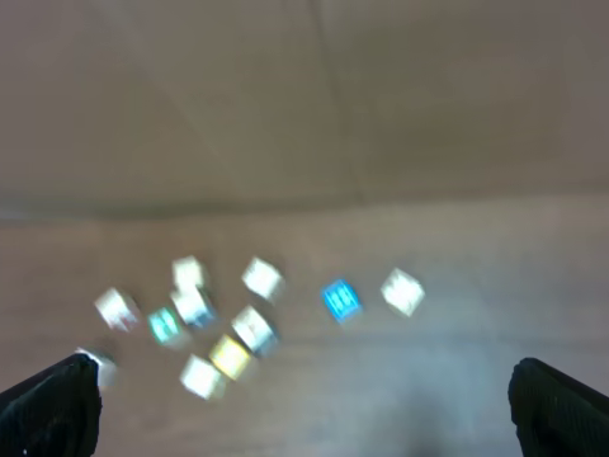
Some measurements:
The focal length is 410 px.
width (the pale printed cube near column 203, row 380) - 3.2 cm.
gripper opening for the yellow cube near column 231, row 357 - 4.0 cm.
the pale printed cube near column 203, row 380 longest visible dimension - 4.8 cm.
